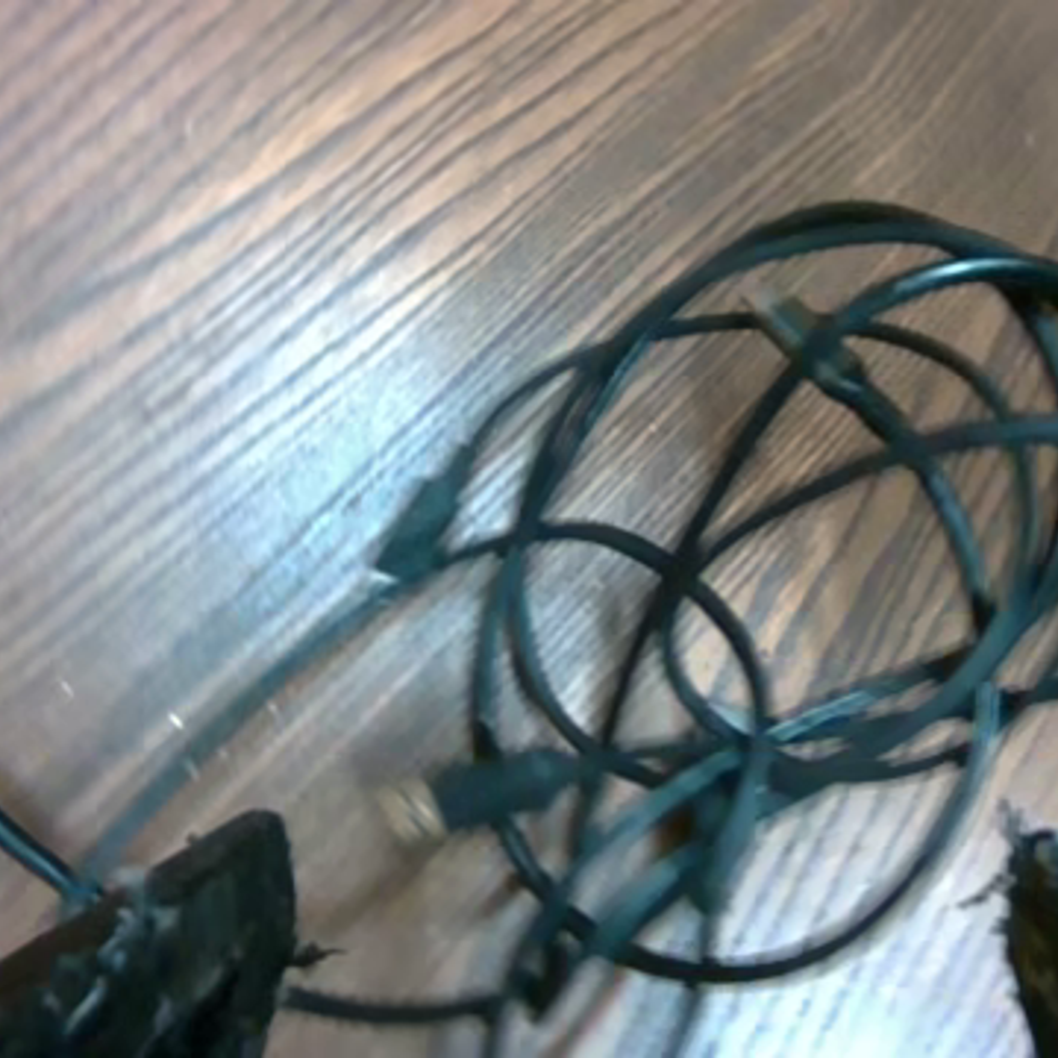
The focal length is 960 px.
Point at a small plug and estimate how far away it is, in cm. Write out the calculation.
Pixel: (480, 792)
Opposite edges: (386, 819), (579, 766)
Size in pixels = √((579 - 386)² + (819 - 766)²) = 200 px
Real size ≈ 4.5 cm
Distance from the camera = focal length × real size / size in pixels = 960 × 4.5 / 200 = 21.6 cm
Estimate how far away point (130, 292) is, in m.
0.217
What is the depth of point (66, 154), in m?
0.218
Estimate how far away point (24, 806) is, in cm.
19.5
